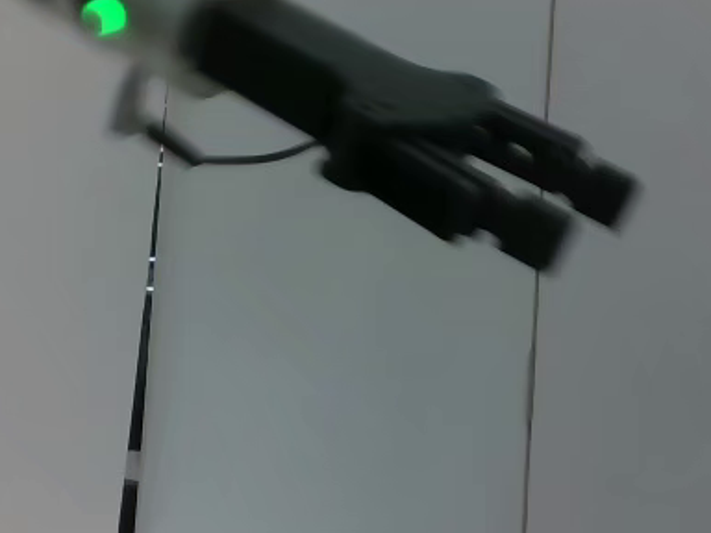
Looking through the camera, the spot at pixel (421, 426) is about 77.0 cm away.
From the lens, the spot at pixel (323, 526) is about 82.3 cm away.
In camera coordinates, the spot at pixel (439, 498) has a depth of 75.2 cm.
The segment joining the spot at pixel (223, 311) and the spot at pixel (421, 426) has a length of 23.0 cm.
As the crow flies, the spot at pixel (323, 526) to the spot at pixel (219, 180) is 30.4 cm.
